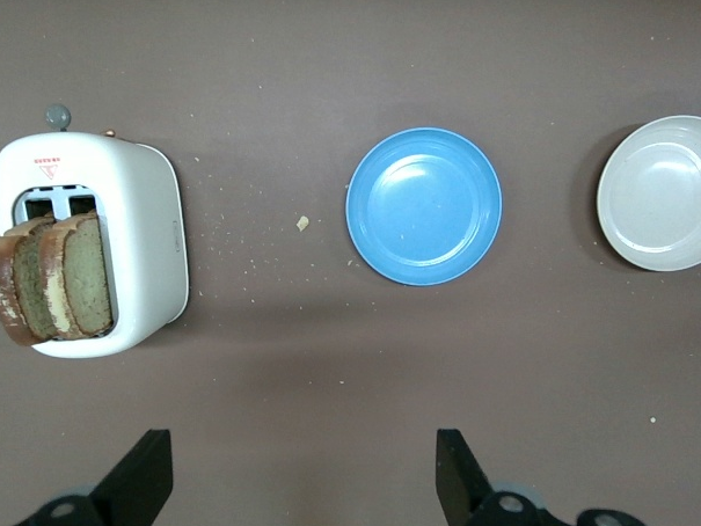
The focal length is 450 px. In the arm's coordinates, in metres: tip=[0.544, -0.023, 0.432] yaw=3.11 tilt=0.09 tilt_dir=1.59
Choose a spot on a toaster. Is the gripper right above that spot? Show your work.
Toaster: pixel (66, 174)
Where the gripper would land: (325, 257)
Gap right in the image ≈ -0.239 m
Gap up in the image ≈ 0.109 m
Image right, in the arm's axes = (cos(yaw), sin(yaw)) = (cos(3.11), sin(3.11)) = (-1.000, 0.032)
Image up, in the arm's axes = (-sin(yaw), cos(yaw)) = (-0.032, -1.000)
Move = gap right · image right + gap up · image up = -0.239 · (-1.000, 0.032) + 0.109 · (-0.032, -1.000) = (0.236, -0.117) m
Target = tip + move = (0.544, -0.023) + (0.236, -0.117) = (0.780, -0.140) m
Length of the move = √(0.236² + (-0.117)²) = 0.263 m
Lined up (within 0.02 m)? 0.263 ≥ 0.02, so no
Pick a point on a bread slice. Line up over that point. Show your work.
Bread slice: pixel (17, 293)
Where the gripper would land: (325, 257)
Gap right in the image ≈ -0.249 m
Gap up in the image ≈ 0.010 m (measured parallel to the ground, though from here the point appears below the landing spot)
Image right, in the arm's axes = (cos(yaw), sin(yaw)) = (cos(3.11), sin(3.11)) = (-1.000, 0.032)
Image up, in the arm's axes = (-sin(yaw), cos(yaw)) = (-0.032, -1.000)
Move = gap right · image right + gap up · image up = -0.249 · (-1.000, 0.032) + 0.010 · (-0.032, -1.000) = (0.249, -0.018) m
Target = tip + move = (0.544, -0.023) + (0.249, -0.018) = (0.793, -0.041) m
Length of the move = √(0.249² + (-0.018)²) = 0.250 m
Lined up before moving (within 0.02 m)? 0.250 ≥ 0.02, so no
